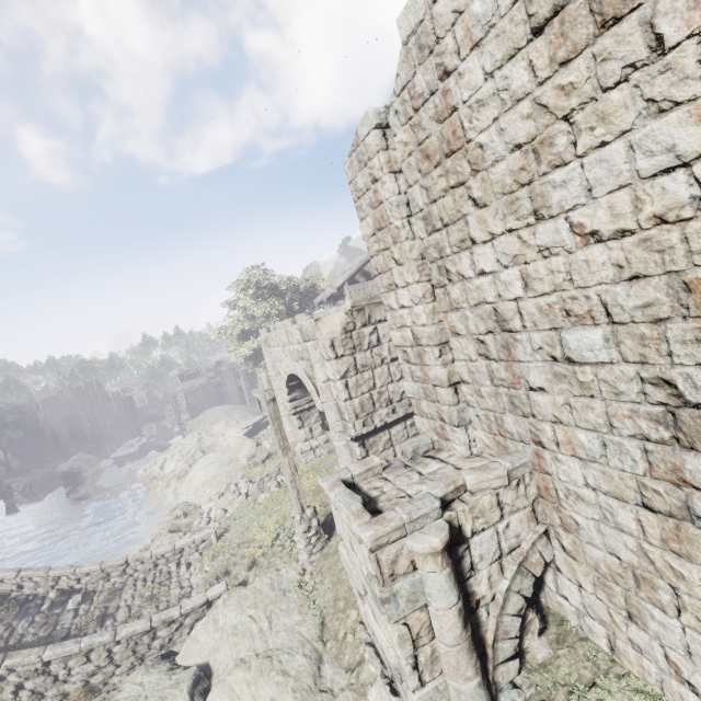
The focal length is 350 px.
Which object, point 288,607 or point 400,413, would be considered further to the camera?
point 400,413

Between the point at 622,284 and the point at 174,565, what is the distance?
15194 millimetres

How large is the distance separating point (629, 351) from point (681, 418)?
2.43ft

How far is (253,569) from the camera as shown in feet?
35.7

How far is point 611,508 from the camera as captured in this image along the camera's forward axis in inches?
164

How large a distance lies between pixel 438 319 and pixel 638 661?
5.10 metres

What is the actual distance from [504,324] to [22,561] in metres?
32.1

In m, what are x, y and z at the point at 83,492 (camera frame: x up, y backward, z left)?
(-15.23, -37.62, 28.63)

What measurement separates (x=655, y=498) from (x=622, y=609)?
6.05ft

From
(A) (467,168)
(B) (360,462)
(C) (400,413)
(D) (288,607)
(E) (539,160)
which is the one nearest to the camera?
(E) (539,160)

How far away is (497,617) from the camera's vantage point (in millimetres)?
4797

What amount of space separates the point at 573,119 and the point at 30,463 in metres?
80.9

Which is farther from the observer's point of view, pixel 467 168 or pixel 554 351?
pixel 467 168

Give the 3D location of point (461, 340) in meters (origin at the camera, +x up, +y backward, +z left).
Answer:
(0.17, -5.62, -1.78)

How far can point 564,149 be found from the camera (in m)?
3.47

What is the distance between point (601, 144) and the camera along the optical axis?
10.5ft

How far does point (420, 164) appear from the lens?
5281 mm

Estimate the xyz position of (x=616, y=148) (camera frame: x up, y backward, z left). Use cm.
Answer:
(179, -310, -235)

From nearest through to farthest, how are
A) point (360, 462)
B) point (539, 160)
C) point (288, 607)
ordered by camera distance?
point (539, 160), point (360, 462), point (288, 607)

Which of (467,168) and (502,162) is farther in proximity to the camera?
(467,168)

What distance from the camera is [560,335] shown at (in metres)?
4.04

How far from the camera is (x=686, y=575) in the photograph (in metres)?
3.61

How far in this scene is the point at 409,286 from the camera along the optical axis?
5.96m
